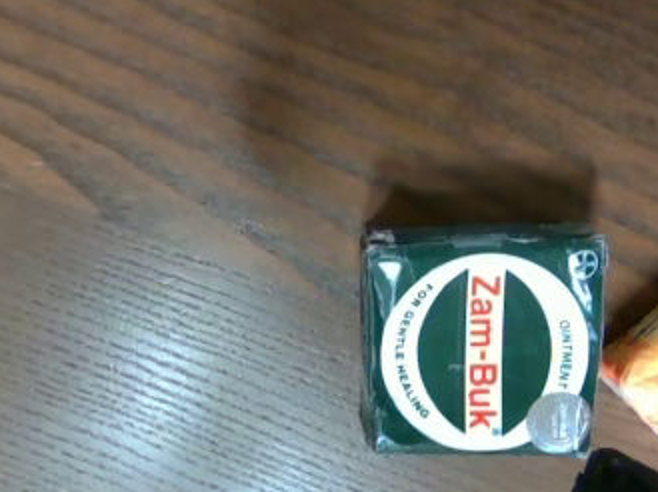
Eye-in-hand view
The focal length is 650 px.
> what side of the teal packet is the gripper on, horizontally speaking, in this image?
left
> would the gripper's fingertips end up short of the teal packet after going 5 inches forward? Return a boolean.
false
